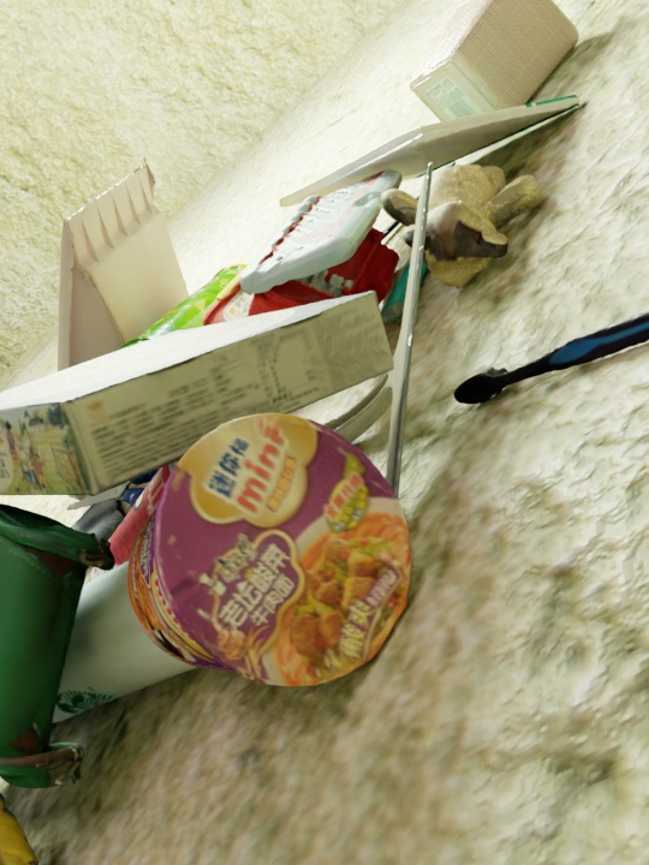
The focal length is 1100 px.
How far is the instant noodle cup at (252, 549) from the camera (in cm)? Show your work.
Edge pixels: (127, 561), (411, 559)
Actual span ≈ 12.4 cm
Apparent span = √((411 − 127)² + (561 − 559)²) = 284 px
Distance from the camera = focal length × actual span ÷ apparent span = 1100 × 12.4 ÷ 284 = 48.0 cm
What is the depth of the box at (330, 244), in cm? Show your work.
Edge pixels: (243, 272), (395, 271)
Actual span ≈ 10.5 cm
Apparent span = √((395 − 243)² + (272 − 271)²) = 152 px
Distance from the camera = focal length × actual span ÷ apparent span = 1100 × 10.5 ÷ 152 = 76.0 cm
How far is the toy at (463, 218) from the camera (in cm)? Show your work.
Edge pixels: (426, 263), (536, 179)
Actual span ≈ 9.2 cm
Apparent span = √((536 − 426)² + (263 − 179)²) = 138 px
Distance from the camera = focal length × actual span ÷ apparent span = 1100 × 9.2 ÷ 138 = 73.3 cm
